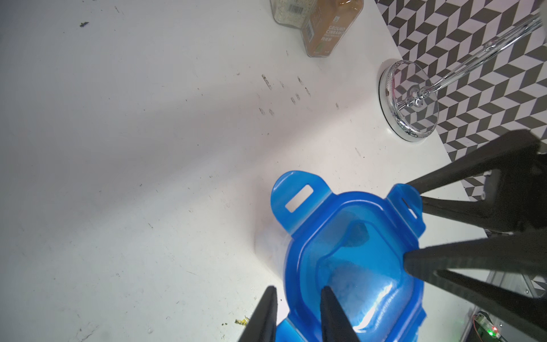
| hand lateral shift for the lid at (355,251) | 1.5 in to the right |
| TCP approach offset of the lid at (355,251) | 0.9 in |
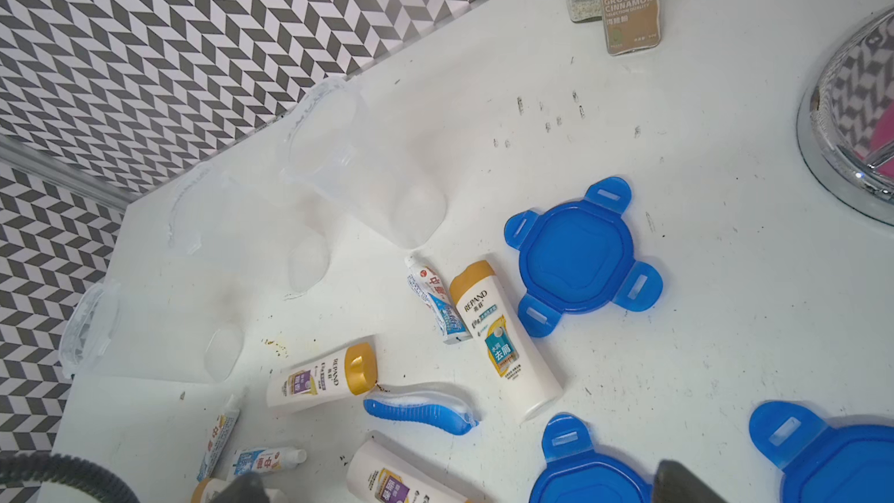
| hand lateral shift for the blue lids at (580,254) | 4.3 in to the right |
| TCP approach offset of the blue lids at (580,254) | 8.1 in |
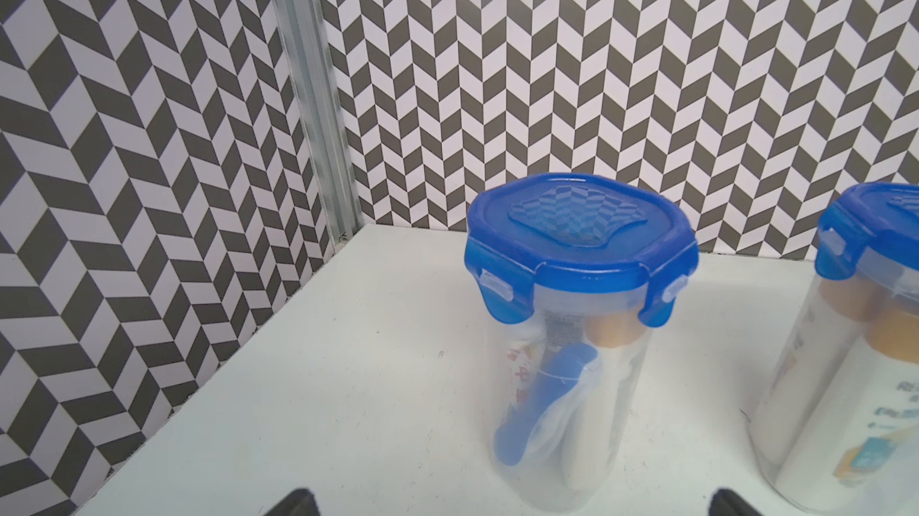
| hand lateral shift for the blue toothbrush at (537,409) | 0.7 in to the right |
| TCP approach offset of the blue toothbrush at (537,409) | 2.6 in |
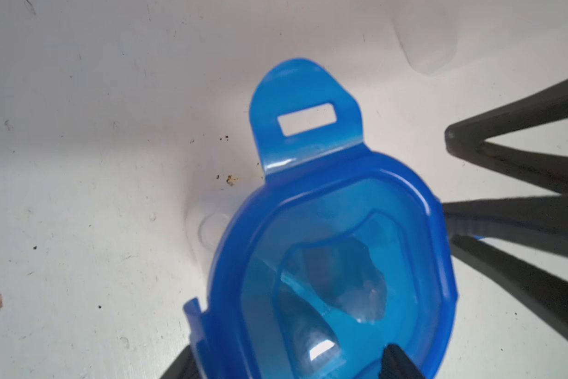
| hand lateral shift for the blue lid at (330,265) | 0.6 in to the right |
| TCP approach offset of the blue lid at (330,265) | 0.5 in |
